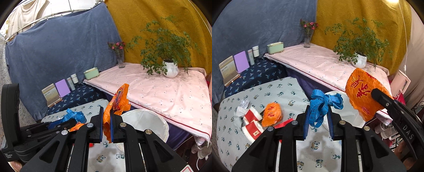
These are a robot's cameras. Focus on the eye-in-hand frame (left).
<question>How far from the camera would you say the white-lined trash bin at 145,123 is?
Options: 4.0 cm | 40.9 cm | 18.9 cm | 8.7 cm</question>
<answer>40.9 cm</answer>
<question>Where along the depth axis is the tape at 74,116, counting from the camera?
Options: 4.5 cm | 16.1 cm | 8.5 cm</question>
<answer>16.1 cm</answer>
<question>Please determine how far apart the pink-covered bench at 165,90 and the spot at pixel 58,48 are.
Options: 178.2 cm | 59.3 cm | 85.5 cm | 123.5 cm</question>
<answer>123.5 cm</answer>
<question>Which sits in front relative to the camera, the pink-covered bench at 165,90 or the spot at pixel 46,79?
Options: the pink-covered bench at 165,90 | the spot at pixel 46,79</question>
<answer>the pink-covered bench at 165,90</answer>
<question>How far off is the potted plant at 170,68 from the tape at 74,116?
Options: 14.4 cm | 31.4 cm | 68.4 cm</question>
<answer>68.4 cm</answer>
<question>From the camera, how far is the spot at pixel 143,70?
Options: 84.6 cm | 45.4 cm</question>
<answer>84.6 cm</answer>
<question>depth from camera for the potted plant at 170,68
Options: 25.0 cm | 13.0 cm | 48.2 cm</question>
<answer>48.2 cm</answer>
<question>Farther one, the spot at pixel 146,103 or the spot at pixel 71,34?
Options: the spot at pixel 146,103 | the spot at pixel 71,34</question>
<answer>the spot at pixel 71,34</answer>
